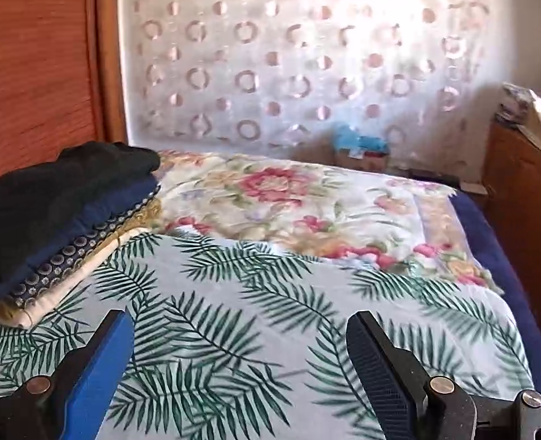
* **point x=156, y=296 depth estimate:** 39.1cm
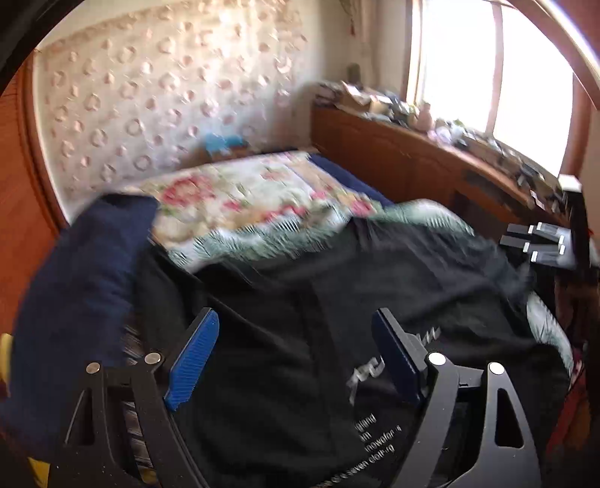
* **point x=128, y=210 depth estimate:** 17.7cm
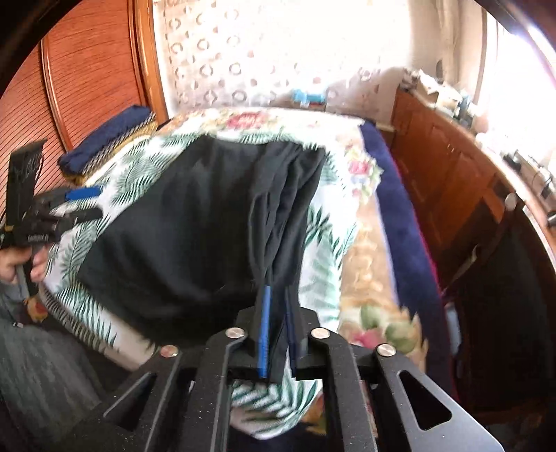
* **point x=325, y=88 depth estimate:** 159.7cm
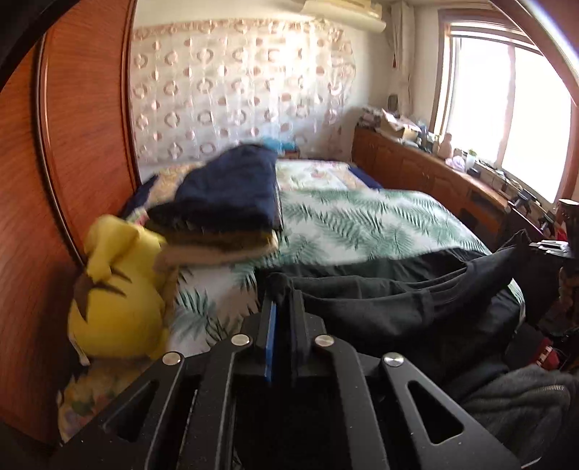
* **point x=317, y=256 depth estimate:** 33.3cm
